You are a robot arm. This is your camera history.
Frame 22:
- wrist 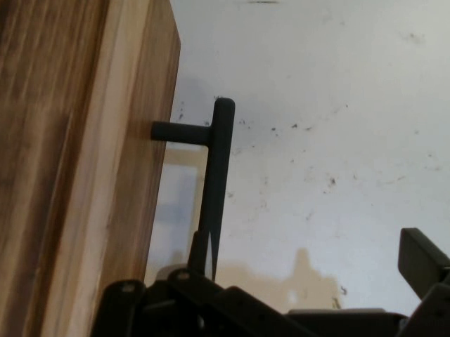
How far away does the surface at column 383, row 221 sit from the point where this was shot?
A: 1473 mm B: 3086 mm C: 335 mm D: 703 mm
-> C: 335 mm
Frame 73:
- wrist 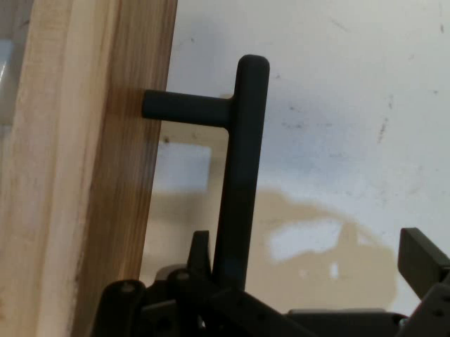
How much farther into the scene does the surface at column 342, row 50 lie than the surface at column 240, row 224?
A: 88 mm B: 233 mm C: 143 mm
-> A: 88 mm
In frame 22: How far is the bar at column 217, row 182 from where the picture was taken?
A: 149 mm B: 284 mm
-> B: 284 mm
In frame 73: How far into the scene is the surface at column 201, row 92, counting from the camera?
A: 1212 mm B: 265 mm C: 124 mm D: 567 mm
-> B: 265 mm
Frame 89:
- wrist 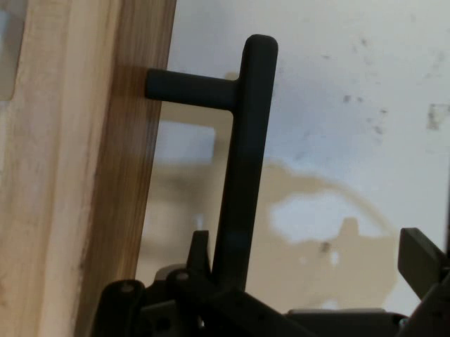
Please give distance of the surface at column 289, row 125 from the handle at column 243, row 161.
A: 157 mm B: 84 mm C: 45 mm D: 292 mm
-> B: 84 mm
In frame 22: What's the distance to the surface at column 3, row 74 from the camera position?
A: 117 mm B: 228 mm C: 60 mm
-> B: 228 mm
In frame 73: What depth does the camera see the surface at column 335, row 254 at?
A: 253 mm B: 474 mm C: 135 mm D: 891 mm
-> A: 253 mm
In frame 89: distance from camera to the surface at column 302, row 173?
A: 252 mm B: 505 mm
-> A: 252 mm
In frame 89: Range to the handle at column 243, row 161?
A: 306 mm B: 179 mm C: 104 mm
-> B: 179 mm
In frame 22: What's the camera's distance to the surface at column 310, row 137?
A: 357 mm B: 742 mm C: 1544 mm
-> A: 357 mm
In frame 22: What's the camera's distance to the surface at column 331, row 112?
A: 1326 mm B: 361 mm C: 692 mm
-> B: 361 mm
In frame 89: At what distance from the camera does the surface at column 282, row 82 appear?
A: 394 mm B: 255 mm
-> B: 255 mm
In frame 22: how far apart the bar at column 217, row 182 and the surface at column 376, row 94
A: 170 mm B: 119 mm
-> A: 170 mm
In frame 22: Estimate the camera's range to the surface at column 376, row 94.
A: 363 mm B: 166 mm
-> A: 363 mm
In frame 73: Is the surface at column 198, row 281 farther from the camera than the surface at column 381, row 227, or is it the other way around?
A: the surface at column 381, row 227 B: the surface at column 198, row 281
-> A: the surface at column 381, row 227
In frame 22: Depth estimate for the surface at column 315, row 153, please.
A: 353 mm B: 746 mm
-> A: 353 mm
